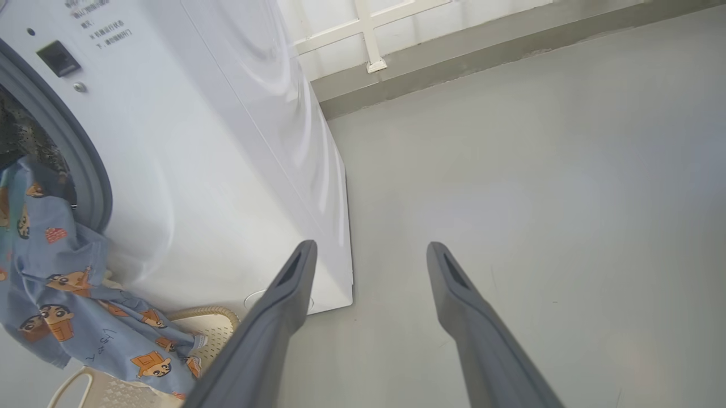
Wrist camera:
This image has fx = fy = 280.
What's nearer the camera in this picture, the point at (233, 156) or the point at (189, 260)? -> the point at (233, 156)
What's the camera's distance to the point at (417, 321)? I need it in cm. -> 41.5 cm
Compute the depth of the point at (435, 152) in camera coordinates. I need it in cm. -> 65.6 cm
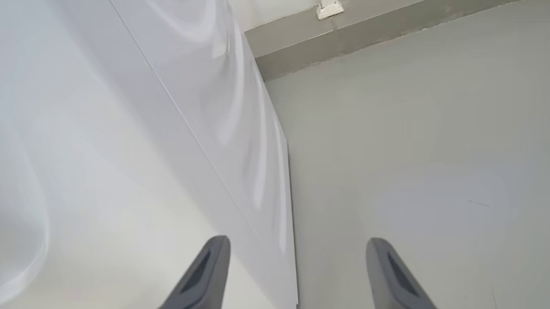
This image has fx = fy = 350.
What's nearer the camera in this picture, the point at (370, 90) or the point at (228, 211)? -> the point at (228, 211)
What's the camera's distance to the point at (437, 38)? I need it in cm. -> 75.3 cm
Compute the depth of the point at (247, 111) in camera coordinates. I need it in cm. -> 44.0 cm
